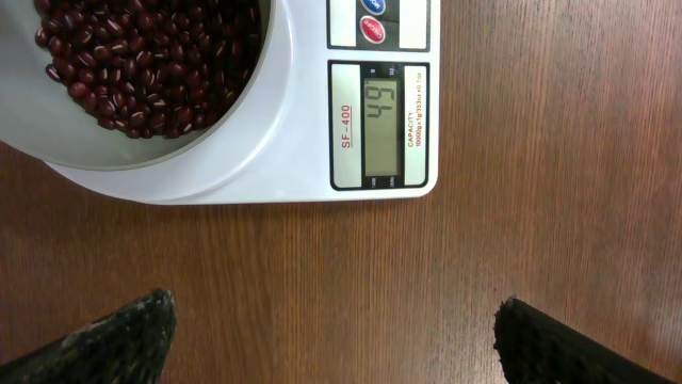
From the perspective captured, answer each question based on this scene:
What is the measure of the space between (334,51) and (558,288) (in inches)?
8.17

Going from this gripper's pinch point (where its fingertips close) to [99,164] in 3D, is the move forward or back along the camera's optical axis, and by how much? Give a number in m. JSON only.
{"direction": "forward", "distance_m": 0.031}

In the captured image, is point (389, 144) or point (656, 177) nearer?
point (389, 144)

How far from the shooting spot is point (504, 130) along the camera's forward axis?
21.3cm

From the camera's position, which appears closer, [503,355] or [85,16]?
[503,355]

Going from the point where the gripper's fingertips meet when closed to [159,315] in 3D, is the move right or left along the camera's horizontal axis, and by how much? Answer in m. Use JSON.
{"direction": "left", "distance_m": 0.045}

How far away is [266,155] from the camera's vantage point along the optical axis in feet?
0.596

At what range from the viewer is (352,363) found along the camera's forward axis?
0.226 meters

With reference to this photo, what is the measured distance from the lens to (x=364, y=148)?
0.189 meters

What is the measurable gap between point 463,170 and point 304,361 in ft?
0.522

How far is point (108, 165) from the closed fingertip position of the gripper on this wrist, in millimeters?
100

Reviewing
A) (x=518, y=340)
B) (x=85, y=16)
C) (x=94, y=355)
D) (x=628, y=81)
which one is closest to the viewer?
(x=94, y=355)

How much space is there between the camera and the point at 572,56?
21.0cm

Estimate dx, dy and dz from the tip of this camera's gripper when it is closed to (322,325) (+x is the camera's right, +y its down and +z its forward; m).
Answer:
(-0.012, 0.052, 0.127)

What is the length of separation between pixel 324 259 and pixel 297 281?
0.071ft

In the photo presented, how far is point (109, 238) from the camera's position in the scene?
209 millimetres

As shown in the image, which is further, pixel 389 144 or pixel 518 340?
pixel 389 144

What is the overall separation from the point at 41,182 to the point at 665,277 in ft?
1.325

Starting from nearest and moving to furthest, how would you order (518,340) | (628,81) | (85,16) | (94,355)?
(94,355) < (518,340) < (85,16) < (628,81)

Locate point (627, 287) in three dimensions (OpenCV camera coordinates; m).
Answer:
(0.193, 0.064, 0.231)

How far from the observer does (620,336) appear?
0.772 ft

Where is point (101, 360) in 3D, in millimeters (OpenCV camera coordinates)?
(-46, 32, 66)

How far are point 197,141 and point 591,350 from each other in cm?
12.5

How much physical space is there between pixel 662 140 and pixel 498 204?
4.51 inches

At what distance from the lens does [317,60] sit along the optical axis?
0.588 ft

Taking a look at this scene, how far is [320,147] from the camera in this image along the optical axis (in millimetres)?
185

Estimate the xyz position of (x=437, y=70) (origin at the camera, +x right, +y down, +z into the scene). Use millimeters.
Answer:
(53, -68, 191)
